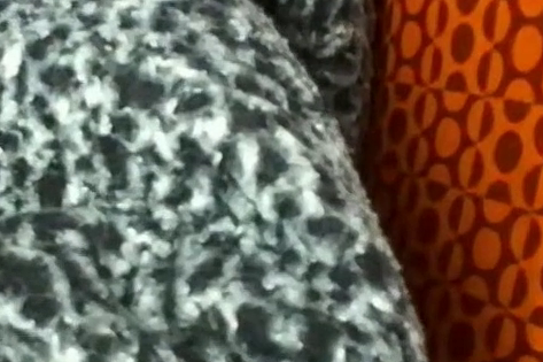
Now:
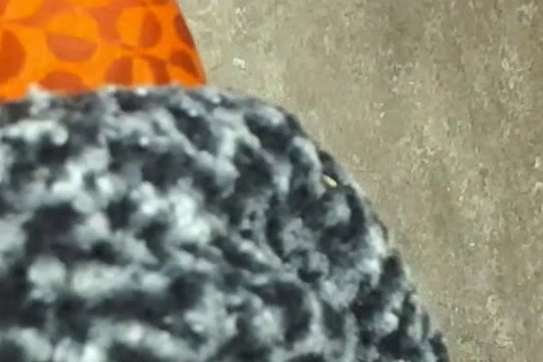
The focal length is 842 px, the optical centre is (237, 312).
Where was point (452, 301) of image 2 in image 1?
out of view
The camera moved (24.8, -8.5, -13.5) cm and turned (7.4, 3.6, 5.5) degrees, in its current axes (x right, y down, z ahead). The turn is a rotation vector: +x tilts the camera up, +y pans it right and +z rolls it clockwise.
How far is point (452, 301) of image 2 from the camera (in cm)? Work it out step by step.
Same point in image 1: out of view, so can't triangulate
Depth by eye: about 128.1 cm
